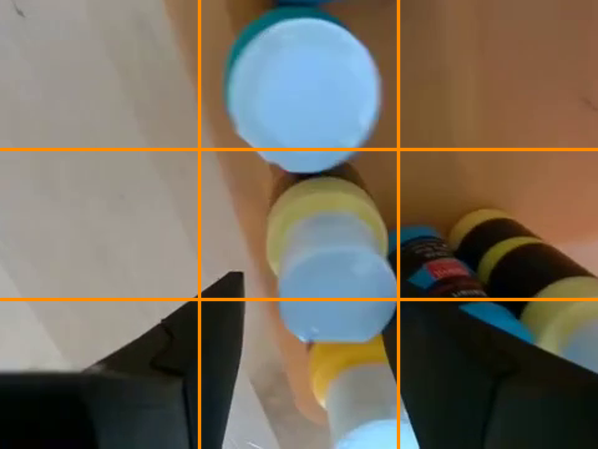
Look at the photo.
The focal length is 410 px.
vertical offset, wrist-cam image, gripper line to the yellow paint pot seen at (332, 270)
Up: 1.6cm

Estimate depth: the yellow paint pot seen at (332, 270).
8.6cm

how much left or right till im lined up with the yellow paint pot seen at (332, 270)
Right: 0.1cm

